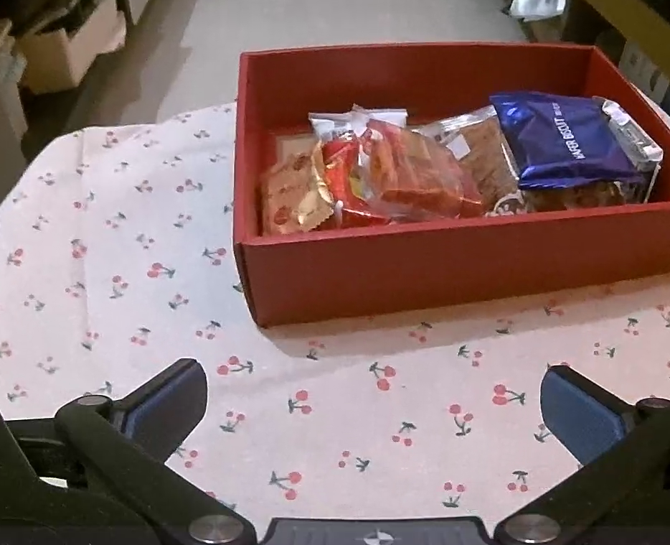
The distance from the cherry-print tablecloth @ (106,265) to the surface at (258,28) is 99.7 cm.
The scene depth at the orange cracker packet @ (289,205) is 29.5 cm.
The z-distance from the camera to the red packet @ (407,187) is 27.4 cm.
The range from the camera to the blue wafer packet @ (564,136) is 29.9 cm.
Weighing the cherry-print tablecloth @ (106,265) against the red box @ (450,265) for camera distance, the nearer is the red box.
